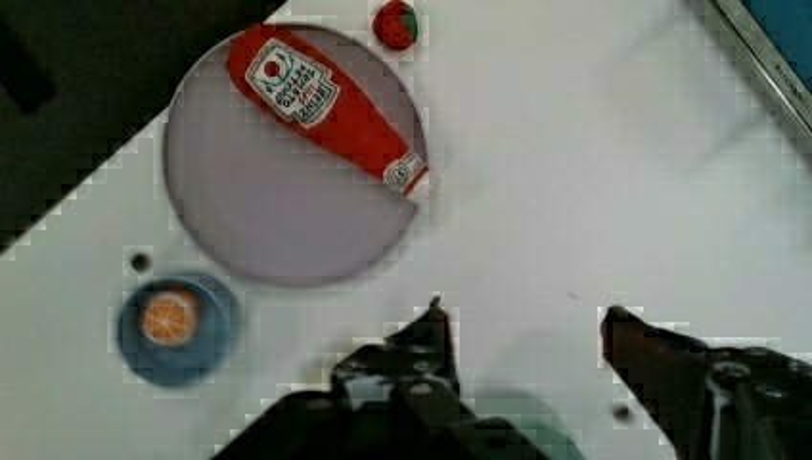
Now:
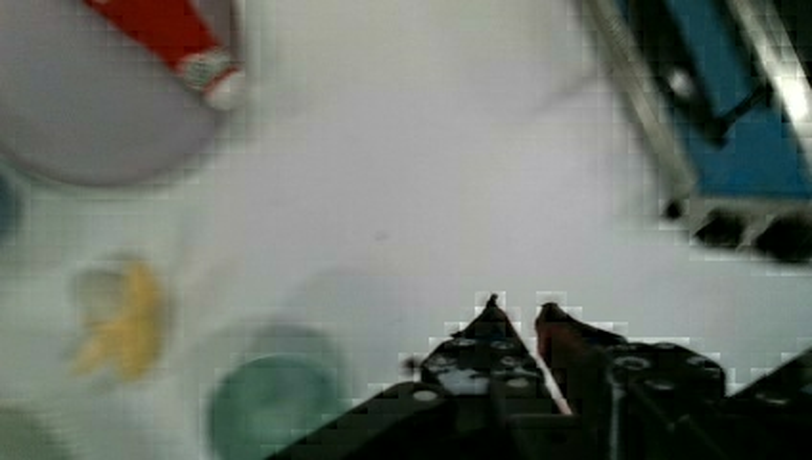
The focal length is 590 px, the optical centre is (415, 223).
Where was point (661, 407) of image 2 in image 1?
on the gripper
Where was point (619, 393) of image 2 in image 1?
on the gripper
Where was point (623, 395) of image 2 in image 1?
on the gripper
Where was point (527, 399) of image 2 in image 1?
on the gripper
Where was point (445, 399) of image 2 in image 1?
on the gripper
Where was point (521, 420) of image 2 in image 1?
on the gripper
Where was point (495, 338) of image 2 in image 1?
on the gripper
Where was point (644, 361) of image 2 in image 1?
on the gripper
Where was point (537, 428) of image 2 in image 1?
on the gripper
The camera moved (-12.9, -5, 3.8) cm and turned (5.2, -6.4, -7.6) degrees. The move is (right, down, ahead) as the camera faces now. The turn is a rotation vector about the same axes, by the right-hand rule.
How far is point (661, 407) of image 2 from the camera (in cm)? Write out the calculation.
Same point in image 1: it moves with the camera, so can't triangulate
Depth ≈ 11.0 cm
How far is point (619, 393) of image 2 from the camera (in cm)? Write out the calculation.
Same point in image 1: it moves with the camera, so can't triangulate
Depth ≈ 12.6 cm
